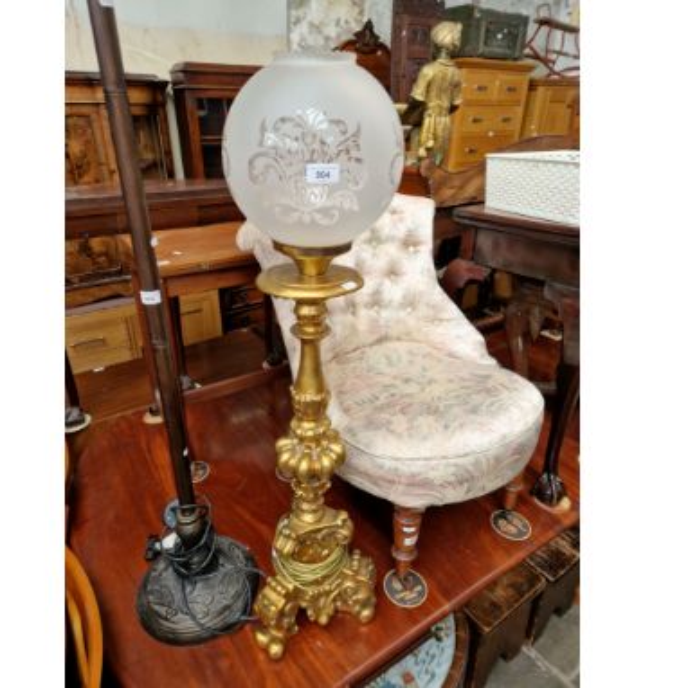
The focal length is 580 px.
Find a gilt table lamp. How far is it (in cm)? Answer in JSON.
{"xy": [310, 215], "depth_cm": 71.2}
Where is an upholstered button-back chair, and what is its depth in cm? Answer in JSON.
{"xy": [411, 379], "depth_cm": 120.1}
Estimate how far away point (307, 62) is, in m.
0.69
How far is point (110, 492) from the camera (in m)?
1.42
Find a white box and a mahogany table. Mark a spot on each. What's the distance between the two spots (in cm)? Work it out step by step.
White box: pixel (535, 184), depth ≈ 131.5 cm
Mahogany table: pixel (561, 290), depth ≈ 128.5 cm
Offset across the image ≈ 24.8 cm
Depth offset = 131.5 − 128.5 = 3.0 cm
Straight-line distance = √(offset across the image² + depth offset²) = √(24.8² + 3.0²) = 25.0 cm
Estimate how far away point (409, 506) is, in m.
1.07
